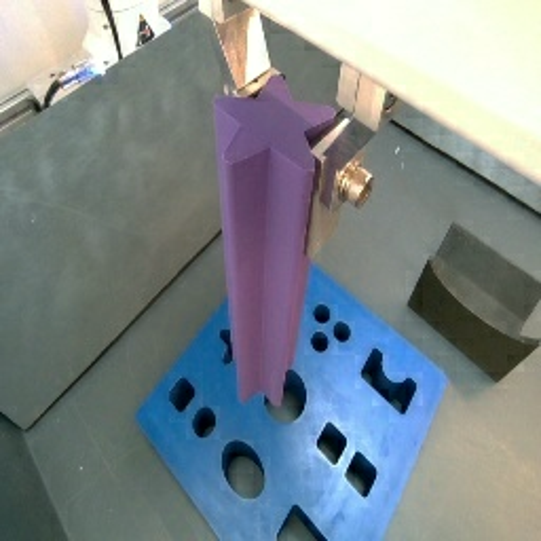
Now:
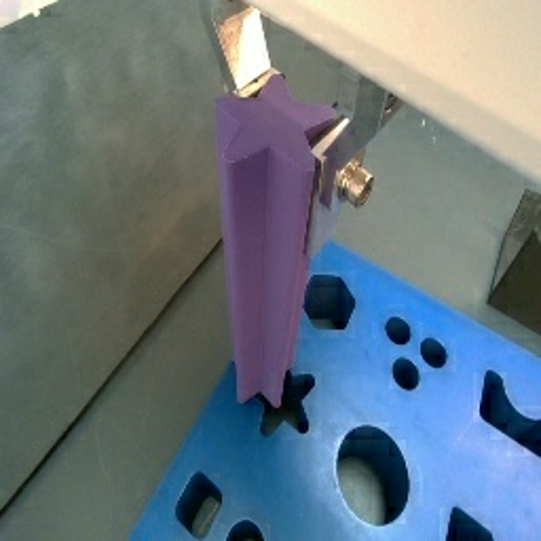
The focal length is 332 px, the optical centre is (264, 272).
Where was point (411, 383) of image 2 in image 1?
[321, 348]
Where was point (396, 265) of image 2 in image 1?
[345, 266]
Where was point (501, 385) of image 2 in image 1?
[381, 359]
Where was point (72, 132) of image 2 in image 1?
[122, 152]
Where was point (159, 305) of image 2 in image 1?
[173, 272]
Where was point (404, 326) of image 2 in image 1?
[326, 311]
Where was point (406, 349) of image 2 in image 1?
[324, 327]
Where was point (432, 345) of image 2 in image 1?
[342, 326]
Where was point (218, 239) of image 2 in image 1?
[218, 230]
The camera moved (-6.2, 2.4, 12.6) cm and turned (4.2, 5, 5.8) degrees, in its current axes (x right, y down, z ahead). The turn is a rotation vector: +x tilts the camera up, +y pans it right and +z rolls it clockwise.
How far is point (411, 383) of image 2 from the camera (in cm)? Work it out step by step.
Match in image 1: (321, 348)
Lens distortion: small, but non-square pixels can throw off triangulation
Estimated depth ≈ 23.6 cm
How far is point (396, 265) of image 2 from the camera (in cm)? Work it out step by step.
Match in image 1: (345, 266)
Lens distortion: small
Corrected for the turn = (345, 266) rotated by (-4.2, -5, -5.8) degrees = (315, 284)
Shift in x = 315 - 396 = -81 px
Pixels from centre = 315 - 264 = 51 px
Depth = (focal length × move right - pixels from centre × move ahead) / shift = (332 × (-6.2) - 51 × 12.6) / (-81) = (-2058.4 - 642.6) / (-81) = -2701 / (-81) = 33.3 cm
